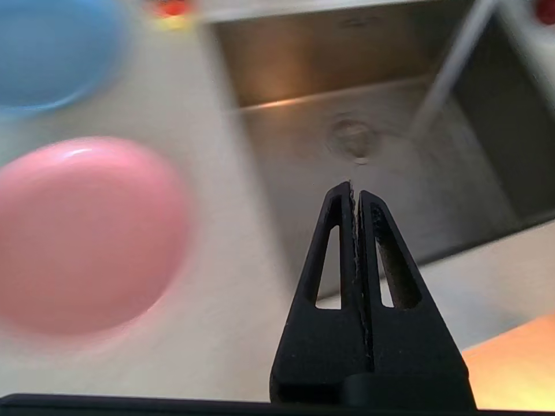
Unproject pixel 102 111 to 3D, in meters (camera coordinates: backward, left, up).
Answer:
(-0.450, 0.199, 0.111)

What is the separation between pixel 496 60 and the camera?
0.646 metres

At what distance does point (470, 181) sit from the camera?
0.707 metres

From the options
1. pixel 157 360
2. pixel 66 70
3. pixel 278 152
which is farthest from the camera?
pixel 278 152

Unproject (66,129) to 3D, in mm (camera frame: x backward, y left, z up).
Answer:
(-436, 230, 87)

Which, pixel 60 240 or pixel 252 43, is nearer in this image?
pixel 60 240

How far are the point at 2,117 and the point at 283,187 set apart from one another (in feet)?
1.274

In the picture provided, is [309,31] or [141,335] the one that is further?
[309,31]

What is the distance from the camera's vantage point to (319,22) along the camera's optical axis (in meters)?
0.568

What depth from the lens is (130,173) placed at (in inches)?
16.26

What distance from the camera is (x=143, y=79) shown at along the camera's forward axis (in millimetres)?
473

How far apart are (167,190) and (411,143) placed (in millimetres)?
509

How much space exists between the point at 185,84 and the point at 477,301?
433 mm

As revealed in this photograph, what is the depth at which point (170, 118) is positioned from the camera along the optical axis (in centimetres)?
45.6

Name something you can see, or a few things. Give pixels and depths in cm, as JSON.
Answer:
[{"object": "sink", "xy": [303, 87], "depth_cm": 67.7}, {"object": "pink plate", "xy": [68, 234], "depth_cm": 38.9}]

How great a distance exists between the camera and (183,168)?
433 millimetres

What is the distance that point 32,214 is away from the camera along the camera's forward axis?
15.24 inches

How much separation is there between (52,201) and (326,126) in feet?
1.565
